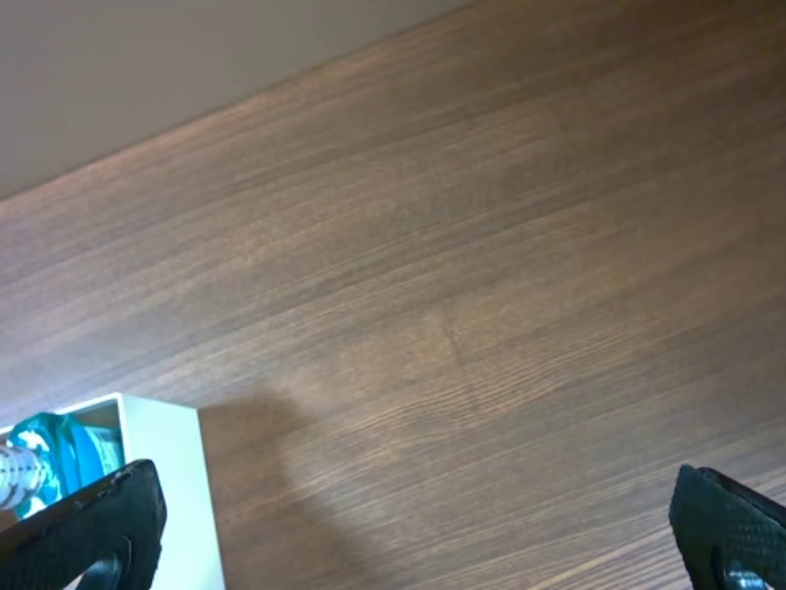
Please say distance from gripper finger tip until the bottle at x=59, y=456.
About 31.3 centimetres.
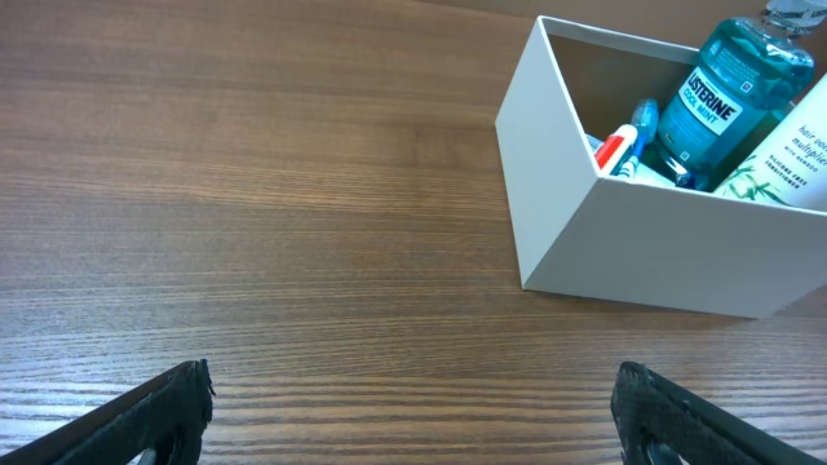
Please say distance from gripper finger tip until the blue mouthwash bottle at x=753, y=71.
About 32.9 centimetres.
